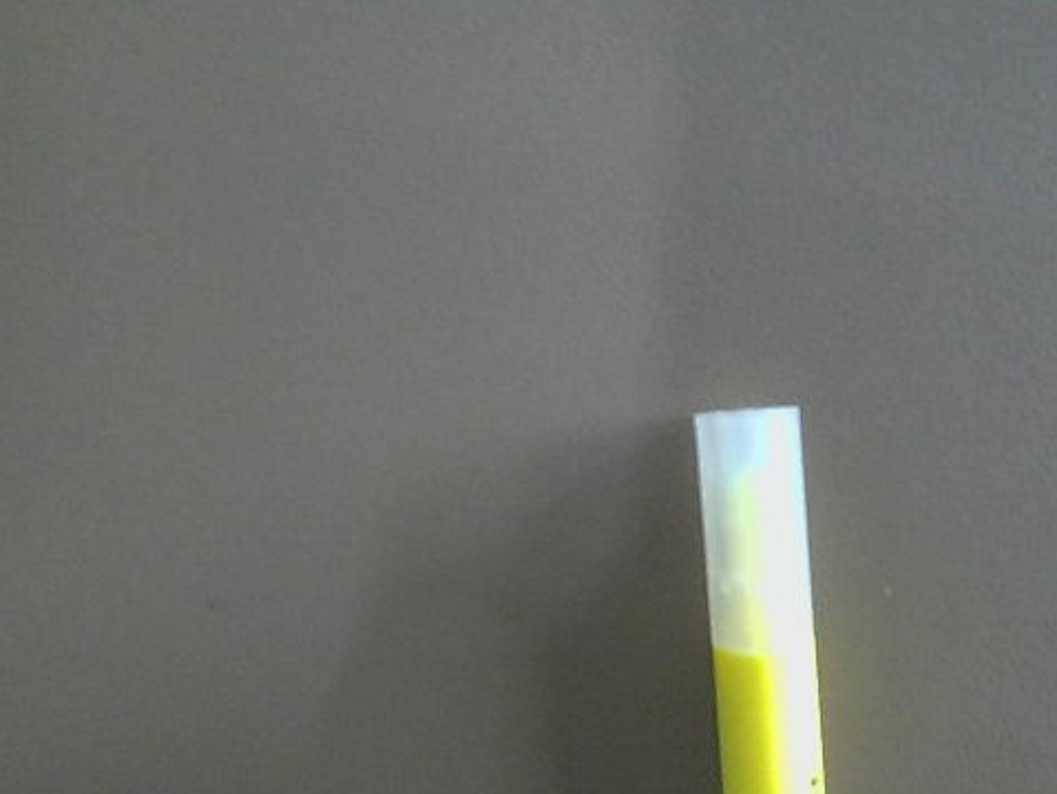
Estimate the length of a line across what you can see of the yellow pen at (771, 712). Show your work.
Real span ≈ 1.5 cm
Edge pixels: (719, 716), (818, 709)
Span in the image = √((818 - 719)² + (716 - 709)²) = 99 px
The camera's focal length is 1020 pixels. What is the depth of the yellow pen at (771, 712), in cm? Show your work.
Distance from the camera = focal length · real span / span in the image = 1020 · 1.5 / 99 = 15.5 cm
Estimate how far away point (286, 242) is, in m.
0.157
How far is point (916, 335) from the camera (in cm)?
15.8
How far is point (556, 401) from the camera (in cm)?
15.9
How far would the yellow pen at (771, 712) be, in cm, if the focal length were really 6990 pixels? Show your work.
Distance from the camera = focal length · real span / span in the image = 6990 · 1.5 / 99 = 105.9 cm
